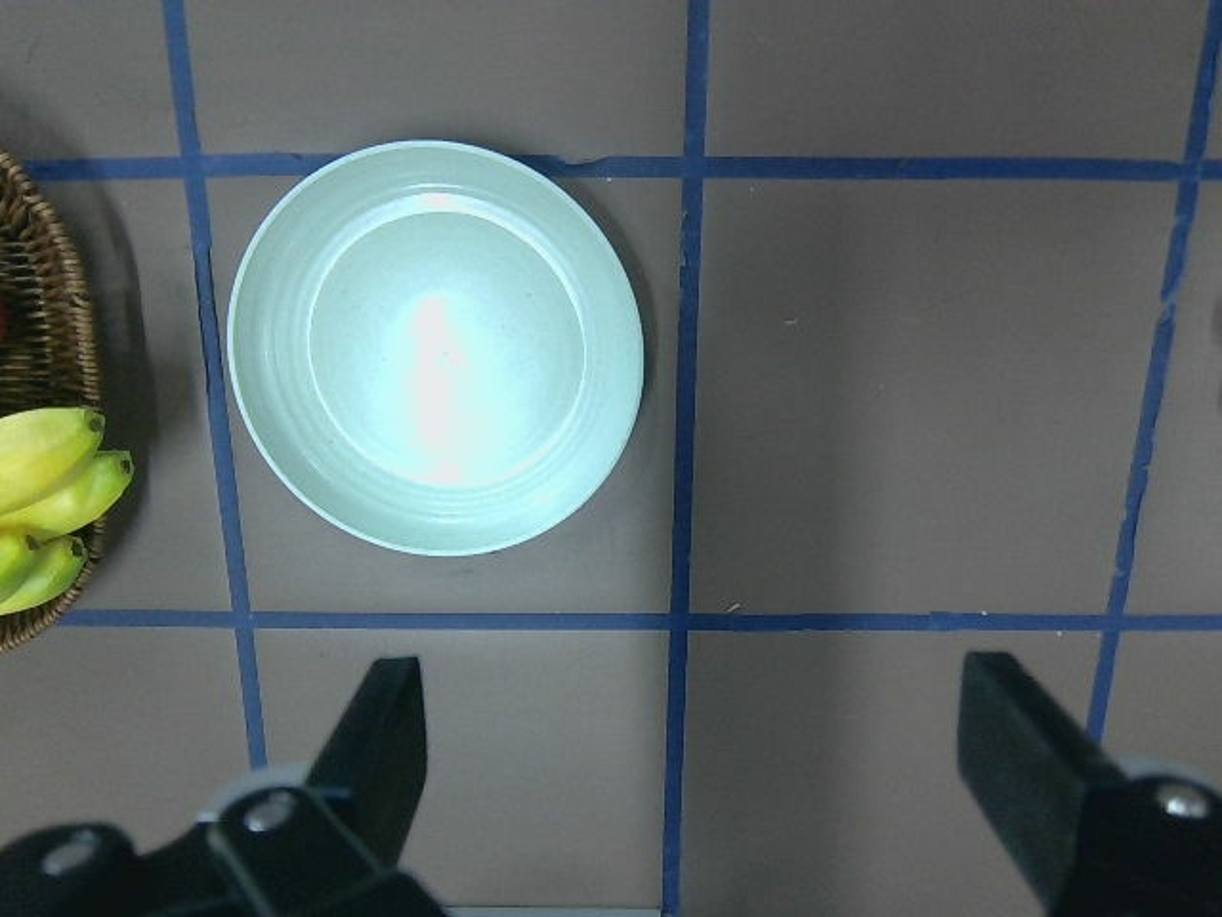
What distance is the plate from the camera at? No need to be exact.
roughly 0.44 m
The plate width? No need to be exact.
roughly 0.20 m
